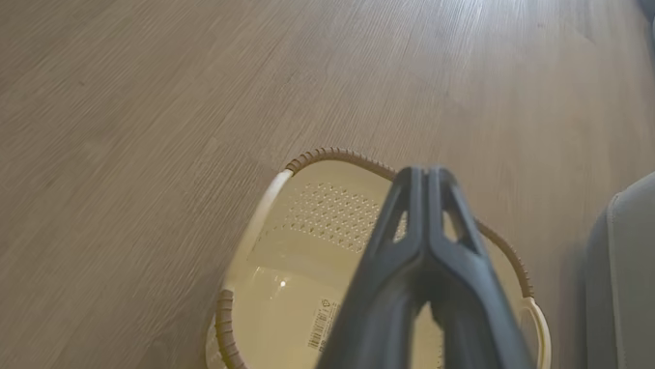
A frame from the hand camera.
Which has more distance from the camera: pixel (510, 71) or pixel (292, 341)? Use a full sentence.
Between pixel (292, 341) and pixel (510, 71), the object deeper in the scene is pixel (510, 71).
Tell me which of pixel (638, 76) and pixel (218, 315) is more distant from the lens. Use a full sentence.
Checking pixel (638, 76) against pixel (218, 315), the farther from the camera turns out to be pixel (638, 76).
I want to know how far pixel (95, 217) is from the camera. Tell me briefly.
The photo places pixel (95, 217) at a depth of 51.0 cm.
What depth would a depth sensor at the camera report for pixel (65, 166)? Tell me briefly.
Pixel (65, 166) has a depth from the camera of 52.0 cm.
Tell me the distance between the camera and pixel (606, 126). Tell me briefly.
The camera's distance to pixel (606, 126) comes out to 99.2 cm.
